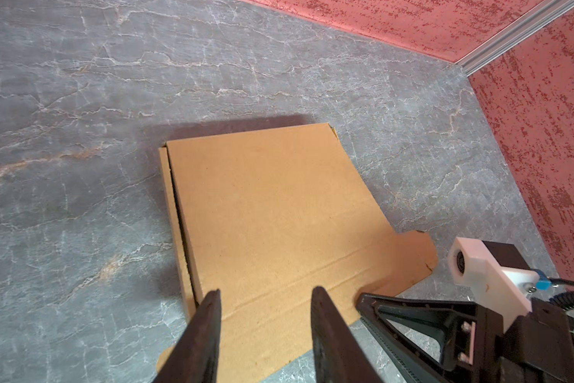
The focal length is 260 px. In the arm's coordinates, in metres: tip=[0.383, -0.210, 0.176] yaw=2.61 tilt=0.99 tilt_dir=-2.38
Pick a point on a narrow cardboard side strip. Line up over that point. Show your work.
Narrow cardboard side strip: pixel (185, 280)
Spot straight below the gripper: (190, 300)
Gap right in the image ≈ -0.013 m
Gap up in the image ≈ 0.012 m
Image right, in the arm's axes = (cos(yaw), sin(yaw)) = (cos(2.61), sin(2.61)) = (-0.862, 0.507)
Image up, in the arm's axes = (-sin(yaw), cos(yaw)) = (-0.507, -0.862)
Move = gap right · image right + gap up · image up = -0.013 · (-0.862, 0.507) + 0.012 · (-0.507, -0.862) = (0.005, -0.017) m
Target = tip + move = (0.383, -0.210) + (0.005, -0.017) = (0.388, -0.227) m
Distance to move = √(0.005² + (-0.017)²) = 0.018 m
Lined up already (within 0.02 m)? 0.018 < 0.02, so yes
